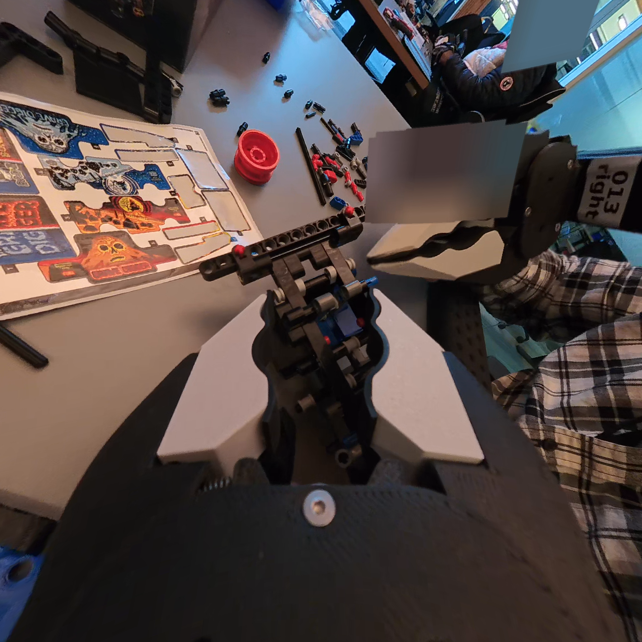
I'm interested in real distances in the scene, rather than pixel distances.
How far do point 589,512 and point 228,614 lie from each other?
0.319 meters

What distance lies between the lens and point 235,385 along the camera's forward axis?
0.260 ft

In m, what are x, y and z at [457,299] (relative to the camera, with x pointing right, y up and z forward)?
(0.167, 0.027, 0.328)

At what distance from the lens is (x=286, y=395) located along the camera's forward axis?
0.539 ft

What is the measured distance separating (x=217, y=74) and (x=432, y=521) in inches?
13.26

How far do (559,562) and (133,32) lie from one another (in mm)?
328

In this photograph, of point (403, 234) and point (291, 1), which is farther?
point (291, 1)

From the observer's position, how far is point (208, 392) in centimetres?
7.7

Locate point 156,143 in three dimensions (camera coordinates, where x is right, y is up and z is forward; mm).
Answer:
(-105, 114, 172)

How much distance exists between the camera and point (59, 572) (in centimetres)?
4.5

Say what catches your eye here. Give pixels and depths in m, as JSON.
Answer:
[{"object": "red wheel hub", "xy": [256, 161], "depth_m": 0.203}, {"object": "sticker sheet", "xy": [104, 194], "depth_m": 0.142}, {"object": "black axle", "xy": [20, 347], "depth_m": 0.100}, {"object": "plaid sleeve", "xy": [573, 382], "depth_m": 0.287}, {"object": "black holed beam", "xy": [285, 243], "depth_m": 0.143}, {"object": "black Lego Technic assembly", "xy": [312, 333], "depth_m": 0.133}]

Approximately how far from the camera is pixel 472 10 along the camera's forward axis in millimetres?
2524

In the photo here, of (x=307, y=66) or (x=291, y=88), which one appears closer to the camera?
(x=291, y=88)

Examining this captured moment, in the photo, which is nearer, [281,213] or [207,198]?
[207,198]

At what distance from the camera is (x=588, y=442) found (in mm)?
240

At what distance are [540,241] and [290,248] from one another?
0.180m

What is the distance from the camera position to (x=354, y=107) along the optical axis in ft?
1.349

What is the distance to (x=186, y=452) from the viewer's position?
0.062 m
